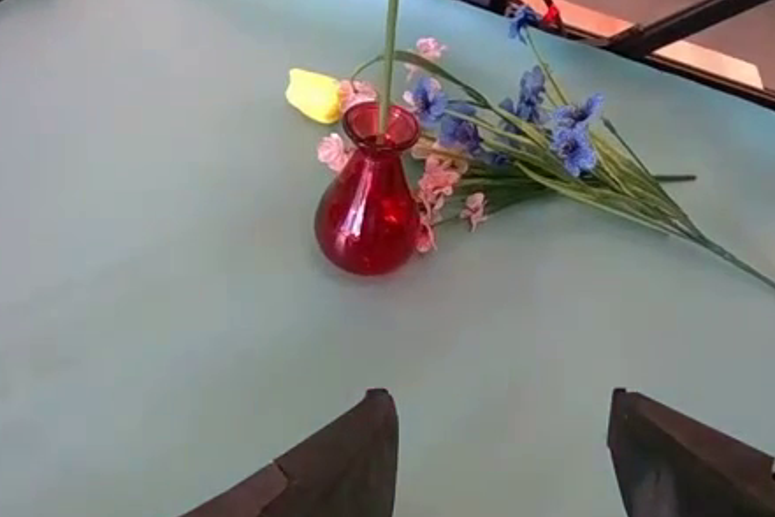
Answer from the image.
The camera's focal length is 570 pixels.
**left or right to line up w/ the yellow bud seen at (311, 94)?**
left

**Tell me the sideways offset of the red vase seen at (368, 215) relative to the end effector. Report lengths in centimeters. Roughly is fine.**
left by 6

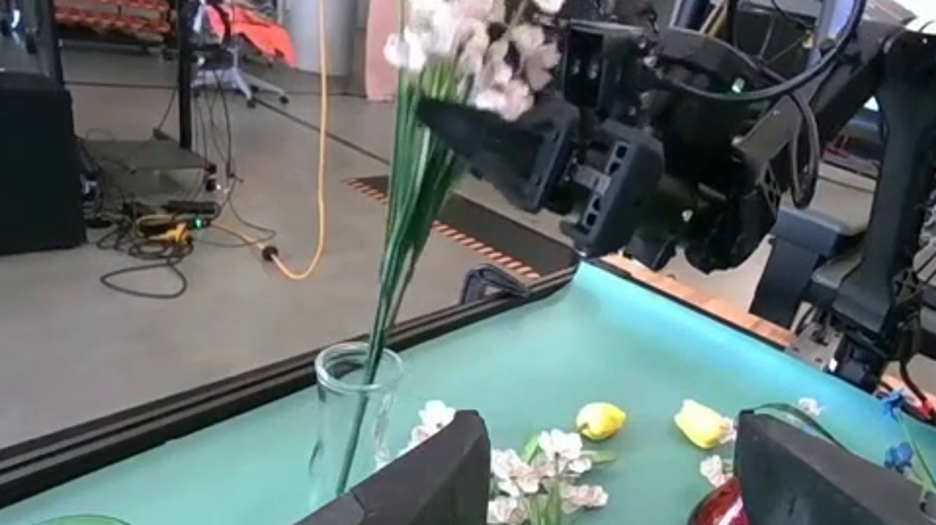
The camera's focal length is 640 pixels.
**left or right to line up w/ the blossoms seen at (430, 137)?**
left

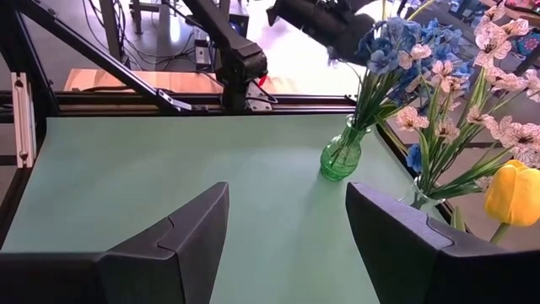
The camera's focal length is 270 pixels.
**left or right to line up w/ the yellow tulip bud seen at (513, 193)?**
right

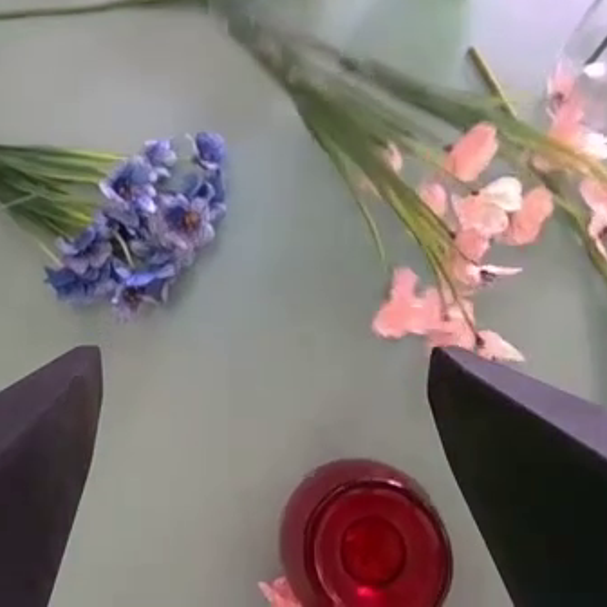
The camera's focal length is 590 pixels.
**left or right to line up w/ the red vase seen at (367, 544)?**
right

